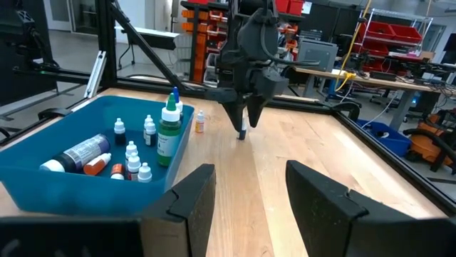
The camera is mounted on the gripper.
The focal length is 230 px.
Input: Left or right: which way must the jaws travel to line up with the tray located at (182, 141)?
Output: It's left for the tray located at (182, 141).
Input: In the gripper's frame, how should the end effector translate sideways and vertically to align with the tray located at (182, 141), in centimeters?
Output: Shift 8.1 cm left and 8.1 cm down.
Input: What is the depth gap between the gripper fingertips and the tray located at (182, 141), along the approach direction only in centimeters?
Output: Roughly 21.8 cm ahead of the tips.
